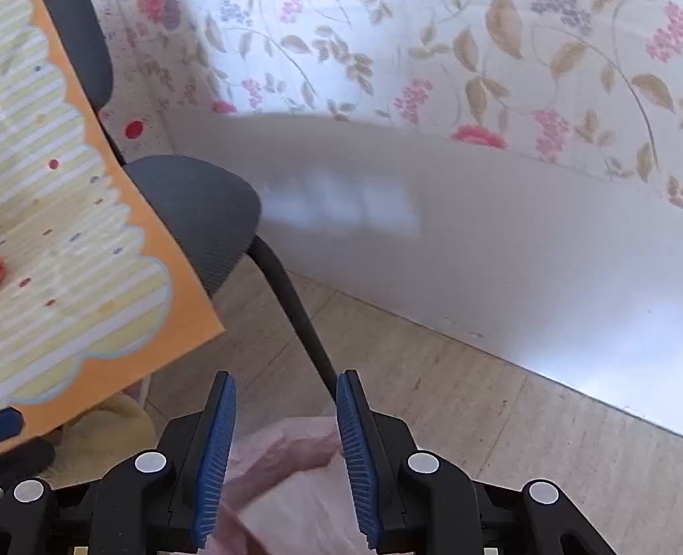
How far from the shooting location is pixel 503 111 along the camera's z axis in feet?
1.477

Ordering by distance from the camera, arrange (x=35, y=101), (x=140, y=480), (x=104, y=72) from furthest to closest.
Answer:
(x=104, y=72) → (x=35, y=101) → (x=140, y=480)

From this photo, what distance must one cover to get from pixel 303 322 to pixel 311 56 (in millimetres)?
403

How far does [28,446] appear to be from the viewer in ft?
0.458

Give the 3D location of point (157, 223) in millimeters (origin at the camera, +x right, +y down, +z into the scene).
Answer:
(-168, -50, 346)

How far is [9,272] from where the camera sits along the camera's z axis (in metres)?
0.354

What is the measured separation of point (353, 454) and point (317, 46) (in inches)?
22.92

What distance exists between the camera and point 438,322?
0.787m

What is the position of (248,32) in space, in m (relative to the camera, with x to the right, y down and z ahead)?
(-0.141, -0.407, 0.579)

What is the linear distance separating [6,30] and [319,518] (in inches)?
29.95

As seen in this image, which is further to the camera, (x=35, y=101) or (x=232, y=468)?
(x=35, y=101)

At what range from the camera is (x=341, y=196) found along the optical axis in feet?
2.362

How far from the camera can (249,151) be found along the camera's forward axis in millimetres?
785

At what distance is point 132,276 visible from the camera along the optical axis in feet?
0.975

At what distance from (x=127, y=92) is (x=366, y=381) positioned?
834mm

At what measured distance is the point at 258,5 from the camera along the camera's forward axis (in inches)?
20.90

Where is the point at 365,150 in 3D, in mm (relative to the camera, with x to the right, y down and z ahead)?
(41, -198, 622)

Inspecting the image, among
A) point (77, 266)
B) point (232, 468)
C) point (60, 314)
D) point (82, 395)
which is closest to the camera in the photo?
point (82, 395)

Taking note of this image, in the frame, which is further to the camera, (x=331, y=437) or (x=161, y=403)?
(x=161, y=403)

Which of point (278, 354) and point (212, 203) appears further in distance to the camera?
point (278, 354)

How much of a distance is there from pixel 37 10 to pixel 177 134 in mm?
524

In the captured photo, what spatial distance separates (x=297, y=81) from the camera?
0.602 meters

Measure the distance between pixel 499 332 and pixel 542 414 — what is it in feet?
0.564
